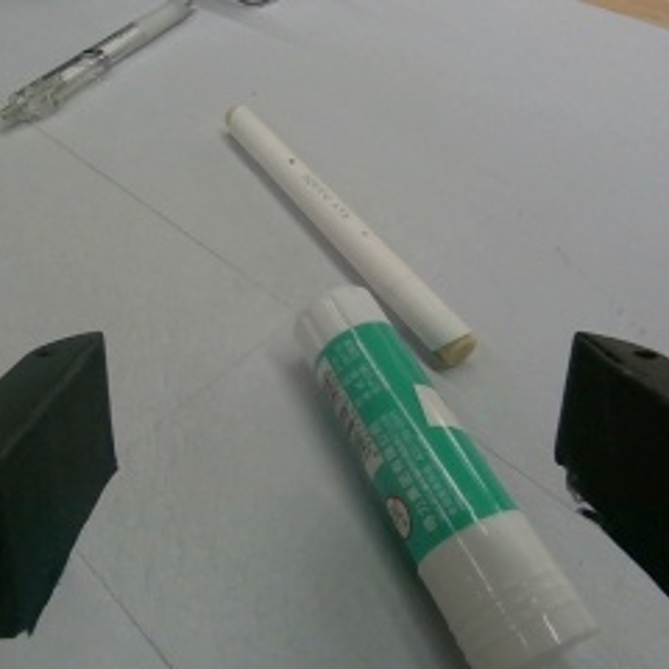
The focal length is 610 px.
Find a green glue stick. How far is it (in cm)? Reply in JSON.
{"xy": [500, 589], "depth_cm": 11.9}
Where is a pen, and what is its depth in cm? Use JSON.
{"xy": [40, 96], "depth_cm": 26.8}
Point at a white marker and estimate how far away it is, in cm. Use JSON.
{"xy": [397, 285], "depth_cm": 19.1}
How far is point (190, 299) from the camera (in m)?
0.198
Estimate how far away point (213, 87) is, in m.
0.285
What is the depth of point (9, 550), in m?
0.065
